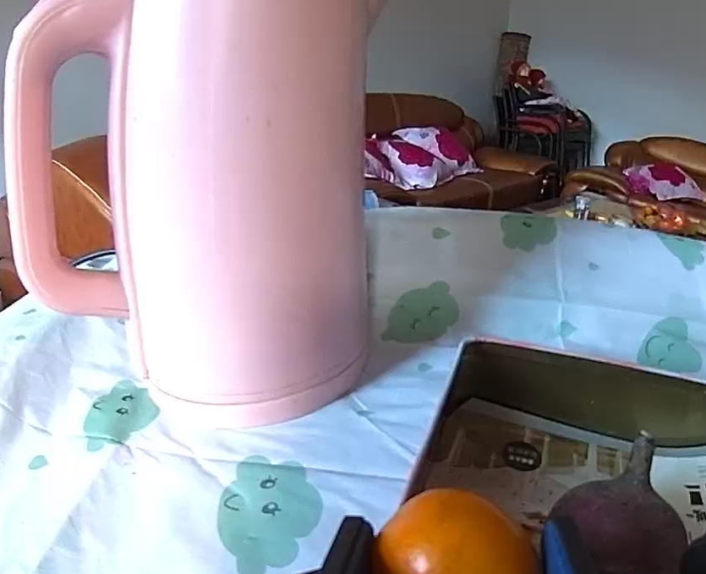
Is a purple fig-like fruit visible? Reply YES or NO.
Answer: YES
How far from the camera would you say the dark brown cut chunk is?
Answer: The camera can't see the dark brown cut chunk from here.
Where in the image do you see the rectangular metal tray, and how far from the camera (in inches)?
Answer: (x=555, y=369), 8.9 inches
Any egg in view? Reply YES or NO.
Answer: NO
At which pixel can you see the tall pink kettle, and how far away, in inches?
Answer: (x=243, y=187), 8.6 inches
